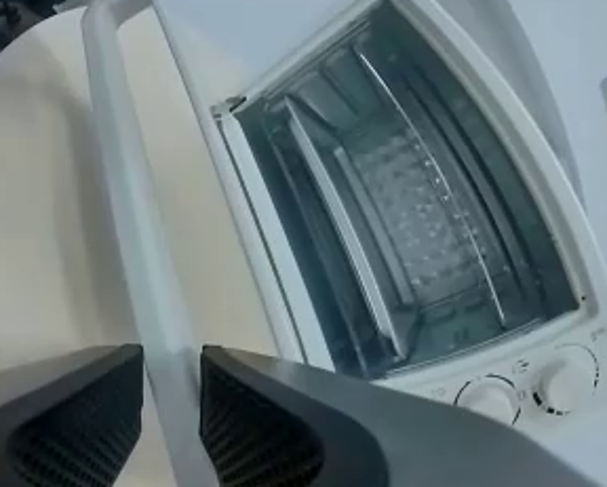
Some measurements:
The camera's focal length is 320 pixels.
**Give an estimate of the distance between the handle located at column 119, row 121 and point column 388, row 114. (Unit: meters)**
The distance is about 0.473 meters.

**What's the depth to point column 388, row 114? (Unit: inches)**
Its depth is about 19.9 inches.

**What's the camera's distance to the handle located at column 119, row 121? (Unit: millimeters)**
I'd say 113 millimeters.

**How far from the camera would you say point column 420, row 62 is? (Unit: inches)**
About 11.8 inches.

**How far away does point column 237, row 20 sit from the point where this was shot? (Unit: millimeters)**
That's 999 millimeters.

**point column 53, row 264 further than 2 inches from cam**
yes

